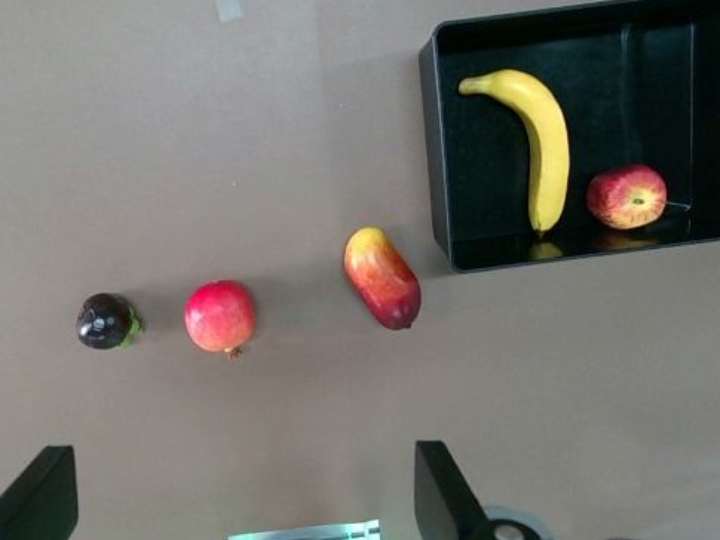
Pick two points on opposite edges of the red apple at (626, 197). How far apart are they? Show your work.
Real span: about 6.7 cm
Opposite edges: (626, 165), (626, 229)
Span in pixels = 229 - 165 = 64 px
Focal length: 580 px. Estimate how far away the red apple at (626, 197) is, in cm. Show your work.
Distance = focal length * real span / span in pixels = 580 * 6.7 / 64 = 60.7 cm
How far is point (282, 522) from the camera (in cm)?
73.2
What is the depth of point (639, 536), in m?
0.74
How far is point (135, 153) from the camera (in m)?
0.64
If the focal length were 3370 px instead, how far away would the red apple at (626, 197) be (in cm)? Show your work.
Distance = focal length * real span / span in pixels = 3370 * 6.7 / 64 = 352.8 cm
